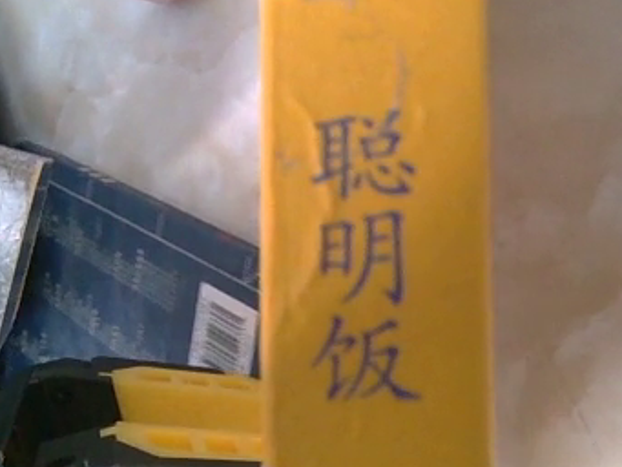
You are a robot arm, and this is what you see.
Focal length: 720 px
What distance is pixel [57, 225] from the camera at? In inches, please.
12.9 inches

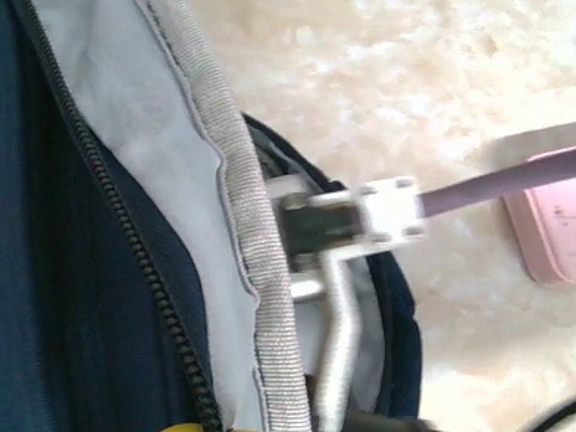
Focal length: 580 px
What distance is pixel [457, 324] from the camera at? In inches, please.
15.6 inches

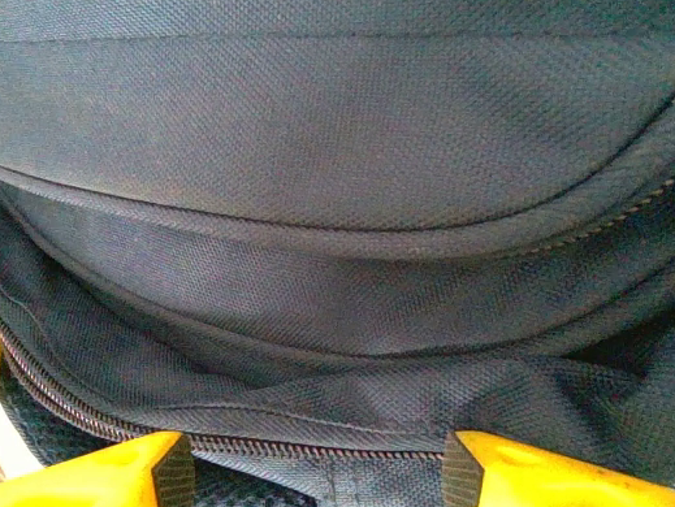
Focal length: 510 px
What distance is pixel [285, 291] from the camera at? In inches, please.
4.3 inches

